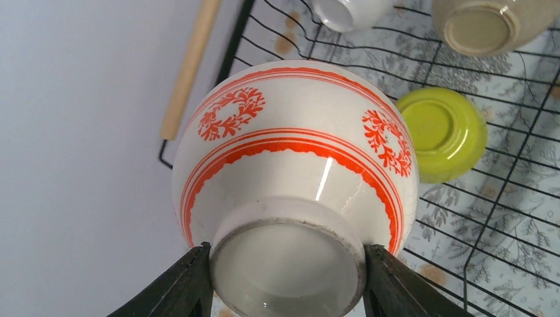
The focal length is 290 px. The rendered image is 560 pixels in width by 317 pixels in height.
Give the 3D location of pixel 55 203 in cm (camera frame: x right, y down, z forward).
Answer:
(-27.0, 5.4, 33.8)

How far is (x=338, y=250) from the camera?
0.276ft

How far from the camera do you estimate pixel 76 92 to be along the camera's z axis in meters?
0.306

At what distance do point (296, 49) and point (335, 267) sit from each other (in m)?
0.440

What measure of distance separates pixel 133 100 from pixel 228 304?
13.26 inches

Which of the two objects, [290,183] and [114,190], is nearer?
[290,183]

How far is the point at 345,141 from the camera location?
0.300ft

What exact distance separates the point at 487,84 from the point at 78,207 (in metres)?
0.523

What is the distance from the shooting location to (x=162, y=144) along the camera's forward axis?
42.1 cm

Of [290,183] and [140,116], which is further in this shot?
[140,116]

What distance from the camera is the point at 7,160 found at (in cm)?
28.5

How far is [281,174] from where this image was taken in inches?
3.48

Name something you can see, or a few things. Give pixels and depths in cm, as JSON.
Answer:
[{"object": "red-patterned bowl", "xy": [290, 165], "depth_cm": 8.8}]

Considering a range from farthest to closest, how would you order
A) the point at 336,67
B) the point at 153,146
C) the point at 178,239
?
the point at 178,239
the point at 153,146
the point at 336,67

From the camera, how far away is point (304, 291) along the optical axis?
95 millimetres

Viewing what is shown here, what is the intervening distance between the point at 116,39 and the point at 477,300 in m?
0.498

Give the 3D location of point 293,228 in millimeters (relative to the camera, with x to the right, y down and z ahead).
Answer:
(4, 21, 84)

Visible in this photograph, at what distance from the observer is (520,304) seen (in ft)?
0.984
